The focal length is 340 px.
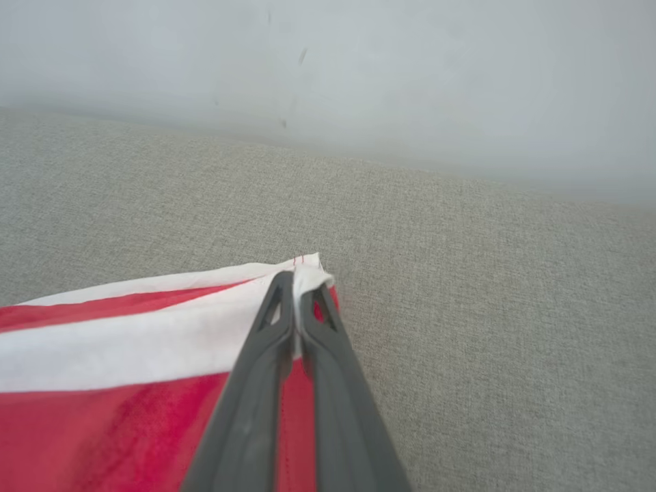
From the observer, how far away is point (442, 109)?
1.250 feet

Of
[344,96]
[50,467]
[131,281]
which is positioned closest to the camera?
[50,467]

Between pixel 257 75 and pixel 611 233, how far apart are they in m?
0.368

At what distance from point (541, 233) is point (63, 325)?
289 millimetres

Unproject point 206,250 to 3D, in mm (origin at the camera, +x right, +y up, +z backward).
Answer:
(-80, -3, -213)

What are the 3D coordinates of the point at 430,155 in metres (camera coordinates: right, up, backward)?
(0.126, 0.112, -0.430)

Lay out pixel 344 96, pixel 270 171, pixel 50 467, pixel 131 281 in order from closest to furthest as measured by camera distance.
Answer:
pixel 50 467 < pixel 131 281 < pixel 270 171 < pixel 344 96

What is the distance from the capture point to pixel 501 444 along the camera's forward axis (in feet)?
0.484

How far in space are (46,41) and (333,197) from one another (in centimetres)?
45.6

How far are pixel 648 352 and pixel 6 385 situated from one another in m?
0.343

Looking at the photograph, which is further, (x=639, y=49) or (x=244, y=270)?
(x=639, y=49)

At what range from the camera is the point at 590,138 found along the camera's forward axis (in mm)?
368

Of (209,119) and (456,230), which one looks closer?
(456,230)

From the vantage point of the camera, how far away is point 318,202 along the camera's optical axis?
240 millimetres

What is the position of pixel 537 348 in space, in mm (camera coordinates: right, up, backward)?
(109, -54, -175)

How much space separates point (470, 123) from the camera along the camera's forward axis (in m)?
0.387

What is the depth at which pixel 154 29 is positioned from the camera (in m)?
0.374

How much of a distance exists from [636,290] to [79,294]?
1.086 ft

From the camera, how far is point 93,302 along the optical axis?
0.184 meters

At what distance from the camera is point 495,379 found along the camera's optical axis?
16.5cm

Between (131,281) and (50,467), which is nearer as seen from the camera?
(50,467)

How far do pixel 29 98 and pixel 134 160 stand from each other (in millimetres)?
401

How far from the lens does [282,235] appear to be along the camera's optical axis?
0.221 metres
